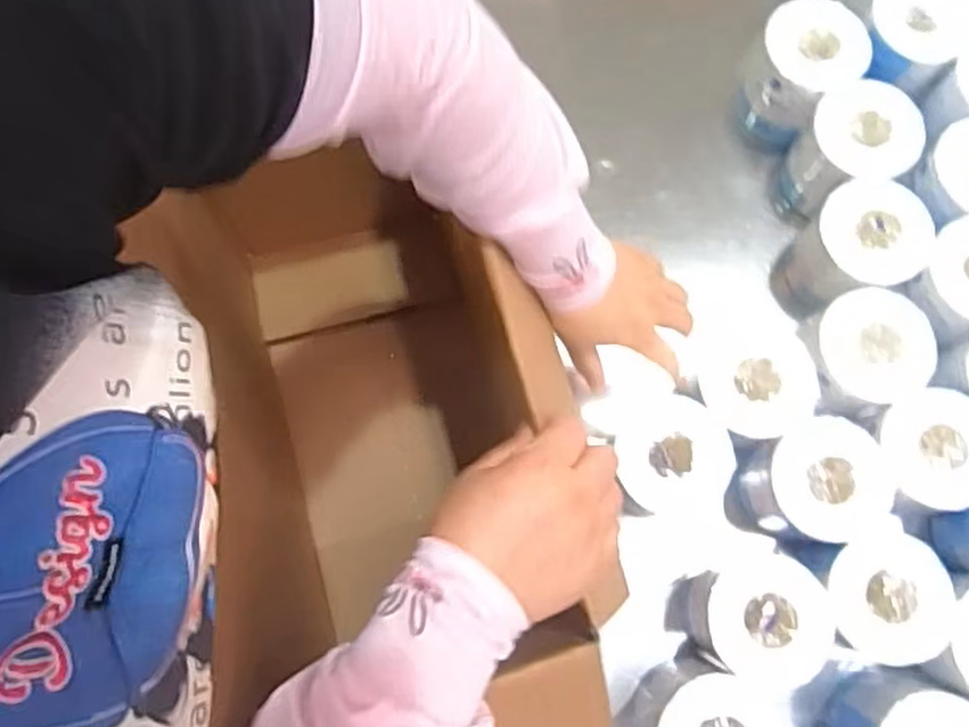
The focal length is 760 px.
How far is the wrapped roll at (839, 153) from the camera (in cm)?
78.1
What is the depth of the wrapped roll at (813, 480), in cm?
69.7
